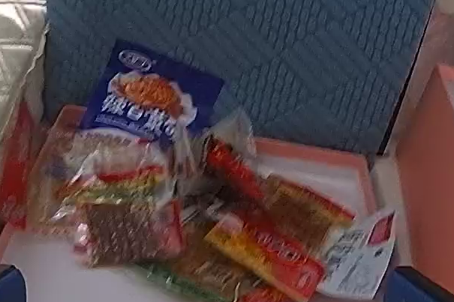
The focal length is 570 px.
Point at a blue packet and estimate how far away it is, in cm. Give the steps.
Position in the image: (146, 94)
Opposite edges: (141, 136), (170, 58)
Apparent size = √((170 - 141)² + (136 - 58)²) = 83 px
True size ≈ 8.6 cm
Depth = focal length × true size / apparent size = 570 × 8.6 / 83 = 59.1 cm
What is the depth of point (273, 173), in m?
0.589
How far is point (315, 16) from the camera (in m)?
0.525
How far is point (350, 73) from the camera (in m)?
0.554
